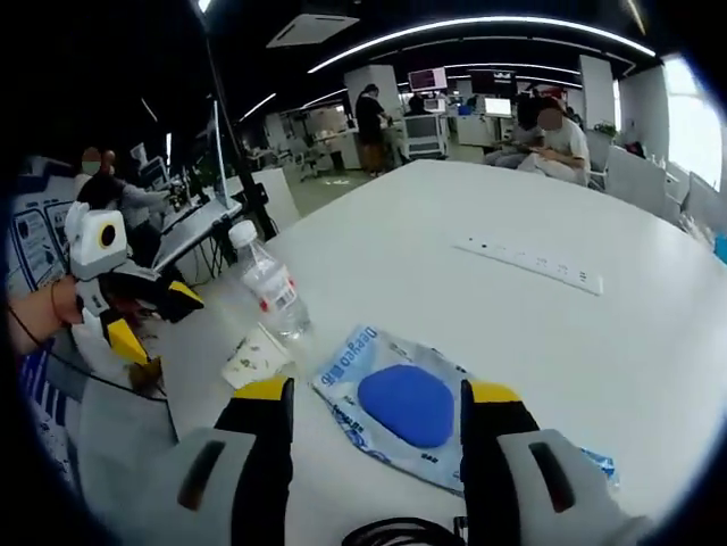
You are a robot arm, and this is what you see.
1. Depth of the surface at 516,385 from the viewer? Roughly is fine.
About 0.21 meters.
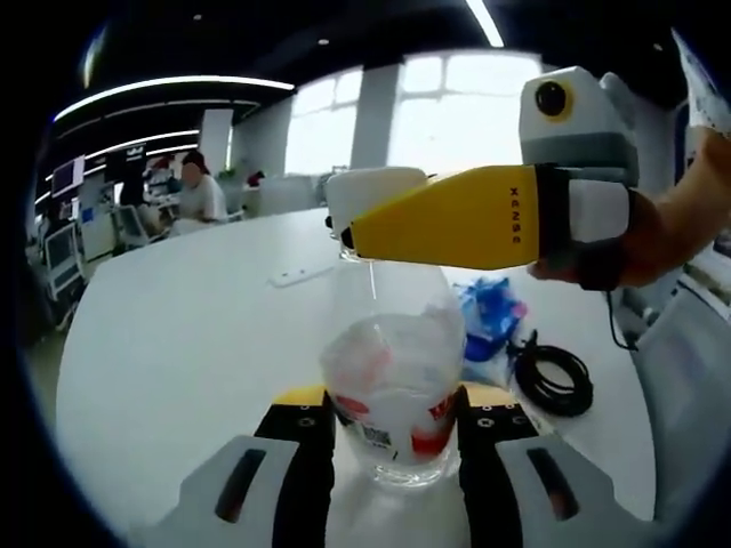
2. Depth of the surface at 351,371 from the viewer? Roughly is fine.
About 0.08 meters.
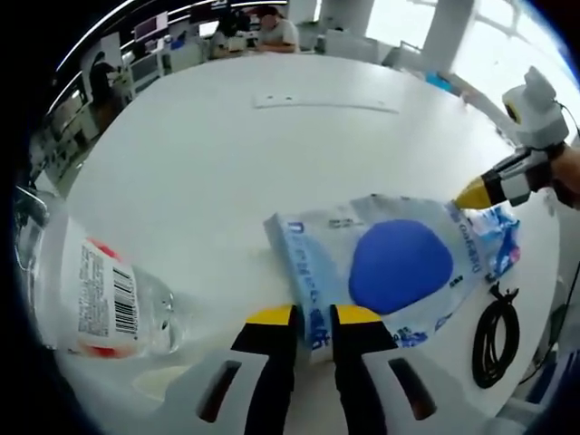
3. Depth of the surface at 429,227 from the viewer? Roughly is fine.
About 0.16 meters.
